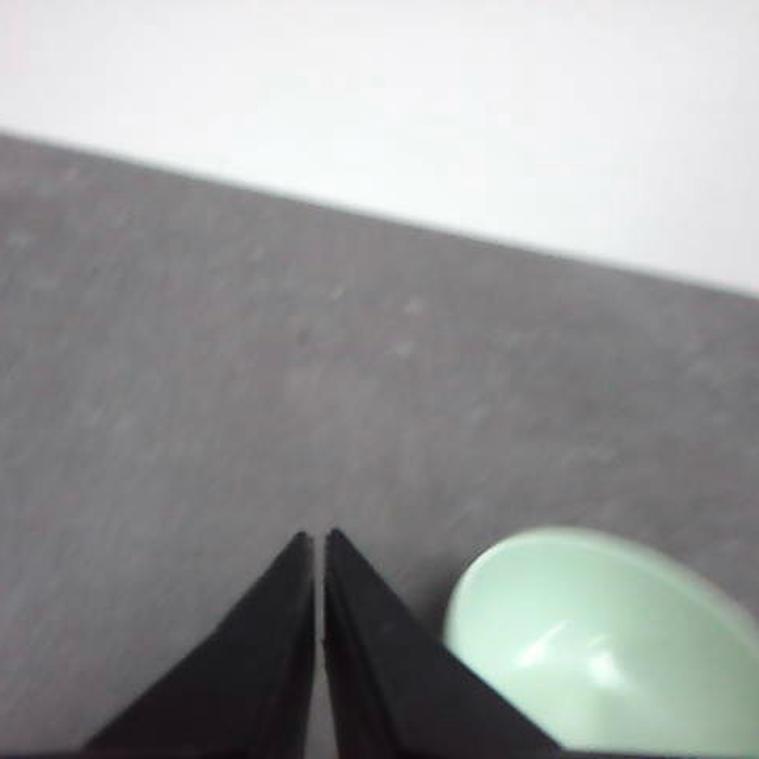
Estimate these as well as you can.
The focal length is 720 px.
(1) Would the gripper have to move left or right to meet the green bowl @ (604, 641)?
Solution: right
(2) How far up or down in the gripper frame must the TCP shift to be aligned with the green bowl @ (604, 641)? Report lengths in cm.
Solution: down 14.4 cm
(3) What's the camera's distance to the green bowl @ (604, 641)? Report lengths in cm.
Solution: 31.2 cm
